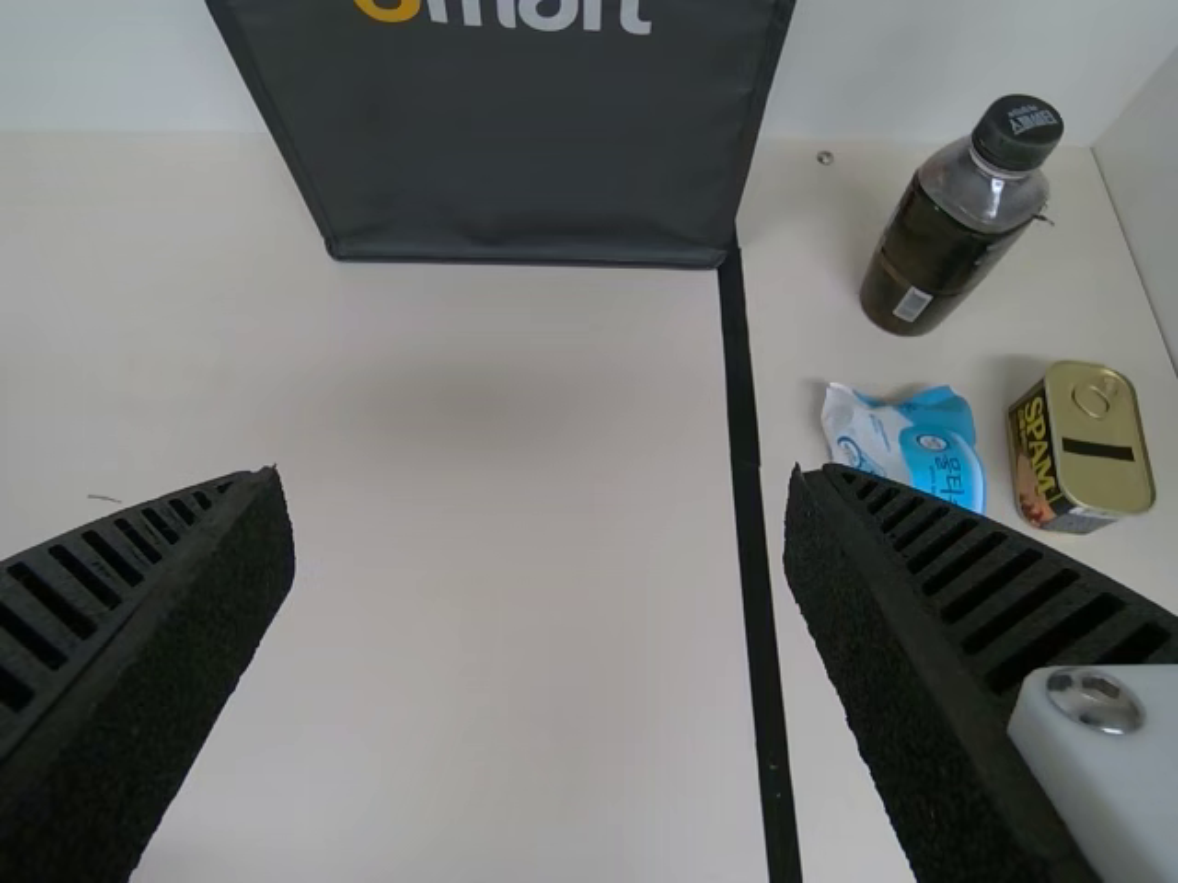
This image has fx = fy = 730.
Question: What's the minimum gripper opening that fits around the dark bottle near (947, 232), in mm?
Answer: 72 mm

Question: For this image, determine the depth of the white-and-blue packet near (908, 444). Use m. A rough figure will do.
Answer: 0.41 m

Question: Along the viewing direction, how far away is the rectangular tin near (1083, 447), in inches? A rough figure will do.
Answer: 17 in

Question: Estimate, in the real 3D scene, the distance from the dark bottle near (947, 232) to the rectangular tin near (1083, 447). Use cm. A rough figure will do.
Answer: 15 cm

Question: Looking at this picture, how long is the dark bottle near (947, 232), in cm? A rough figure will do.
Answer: 17 cm

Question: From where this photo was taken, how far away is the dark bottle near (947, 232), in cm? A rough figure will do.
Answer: 42 cm

